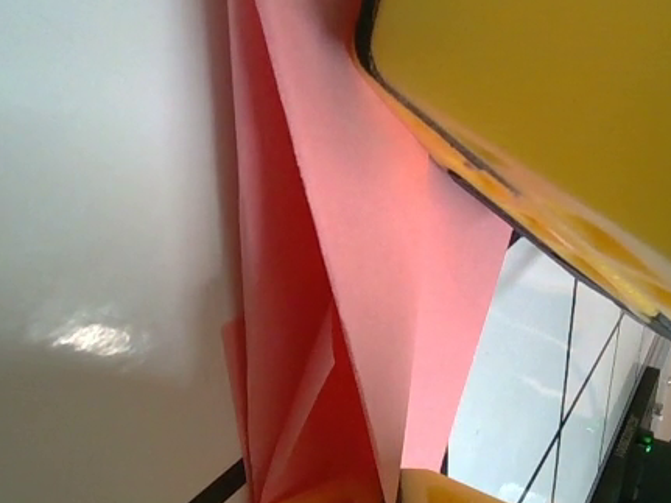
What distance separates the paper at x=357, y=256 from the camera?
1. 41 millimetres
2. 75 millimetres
2
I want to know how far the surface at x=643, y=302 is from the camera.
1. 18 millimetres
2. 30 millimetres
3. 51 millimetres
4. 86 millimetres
4
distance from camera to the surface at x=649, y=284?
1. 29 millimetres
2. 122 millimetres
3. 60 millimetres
3
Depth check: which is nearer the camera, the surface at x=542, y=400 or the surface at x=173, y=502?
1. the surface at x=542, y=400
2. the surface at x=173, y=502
2
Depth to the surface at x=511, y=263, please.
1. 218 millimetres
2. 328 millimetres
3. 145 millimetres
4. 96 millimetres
3
